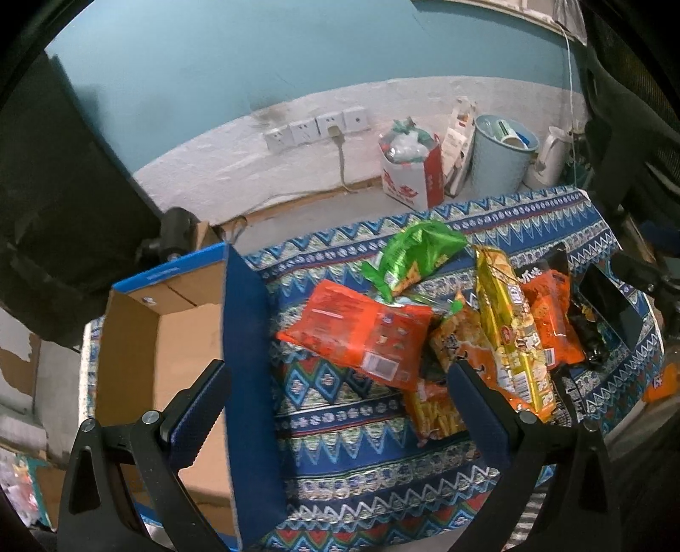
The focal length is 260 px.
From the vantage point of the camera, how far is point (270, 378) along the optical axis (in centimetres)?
29.0

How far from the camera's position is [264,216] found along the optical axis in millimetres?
977

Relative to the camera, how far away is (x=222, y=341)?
0.681 feet

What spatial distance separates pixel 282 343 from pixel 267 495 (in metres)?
0.182

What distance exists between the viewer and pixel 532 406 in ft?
0.586

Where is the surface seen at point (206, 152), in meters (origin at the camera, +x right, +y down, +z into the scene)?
(-0.434, -0.441, 0.697)

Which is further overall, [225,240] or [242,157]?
[225,240]

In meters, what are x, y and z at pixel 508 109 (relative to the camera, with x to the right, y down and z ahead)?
(0.661, -0.684, 0.671)

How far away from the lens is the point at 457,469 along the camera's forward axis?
20.6 centimetres

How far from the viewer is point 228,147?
2.316ft

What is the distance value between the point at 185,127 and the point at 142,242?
0.417 m

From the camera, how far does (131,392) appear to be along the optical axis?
0.872 ft

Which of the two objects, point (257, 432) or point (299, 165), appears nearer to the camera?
point (257, 432)

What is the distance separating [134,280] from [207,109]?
0.608 metres

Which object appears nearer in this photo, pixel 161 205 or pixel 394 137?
pixel 394 137

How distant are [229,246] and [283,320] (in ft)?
0.381

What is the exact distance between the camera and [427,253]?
1.003ft
